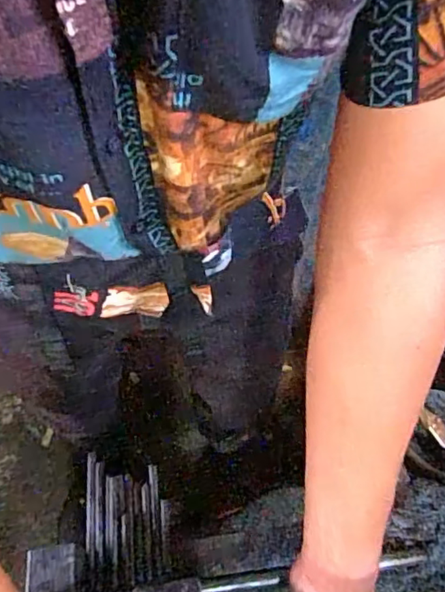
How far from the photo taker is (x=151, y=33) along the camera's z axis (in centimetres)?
22.0

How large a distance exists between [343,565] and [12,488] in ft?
1.12

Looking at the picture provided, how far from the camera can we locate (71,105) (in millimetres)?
244

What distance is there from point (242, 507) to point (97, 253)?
348 millimetres

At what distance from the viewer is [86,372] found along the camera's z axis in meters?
0.59

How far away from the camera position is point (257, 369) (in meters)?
0.60

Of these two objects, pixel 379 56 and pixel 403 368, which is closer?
pixel 379 56

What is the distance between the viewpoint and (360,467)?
334mm

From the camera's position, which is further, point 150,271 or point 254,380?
point 254,380

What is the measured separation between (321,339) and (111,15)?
209 mm

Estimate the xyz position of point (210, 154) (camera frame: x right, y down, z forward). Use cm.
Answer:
(-0.6, -7.5, 28.9)

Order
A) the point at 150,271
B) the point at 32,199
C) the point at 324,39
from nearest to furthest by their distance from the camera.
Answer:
the point at 324,39, the point at 32,199, the point at 150,271

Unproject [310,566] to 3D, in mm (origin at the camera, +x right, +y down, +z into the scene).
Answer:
(62, 190, 377)

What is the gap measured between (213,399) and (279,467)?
0.331 ft

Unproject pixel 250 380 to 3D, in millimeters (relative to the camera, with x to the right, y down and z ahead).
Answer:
(32, 94, 600)

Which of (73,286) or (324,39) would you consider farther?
(73,286)

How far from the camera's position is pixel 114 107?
0.26 m

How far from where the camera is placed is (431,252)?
0.28 meters

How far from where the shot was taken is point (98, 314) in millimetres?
520

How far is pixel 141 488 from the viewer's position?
572mm

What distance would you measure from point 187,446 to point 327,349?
30.4cm

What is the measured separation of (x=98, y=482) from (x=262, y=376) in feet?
0.67

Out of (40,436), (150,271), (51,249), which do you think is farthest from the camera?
(40,436)
